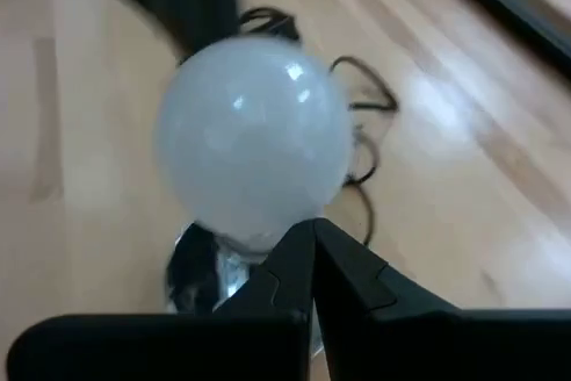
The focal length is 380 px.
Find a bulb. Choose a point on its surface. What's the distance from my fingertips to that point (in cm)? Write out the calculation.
Where the fingertips would meet: at (318, 233), depth ≈ 10.9 cm
Bulb: at (252, 149), depth ≈ 10.4 cm
Forward = object depth − fingertip depth = 10.4 − 10.9 = -0.5 cm
Right of the fingertips ≈ -1.8 cm
Down from the fingertips ≈ -2.4 cm
Total distance = √(forward² + right² + down²) = √((-0.5)² + (-1.8)² + (-2.4)²) = 3.0 cm
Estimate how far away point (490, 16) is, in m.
0.406
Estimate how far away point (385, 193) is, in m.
0.258
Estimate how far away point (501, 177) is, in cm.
27.5
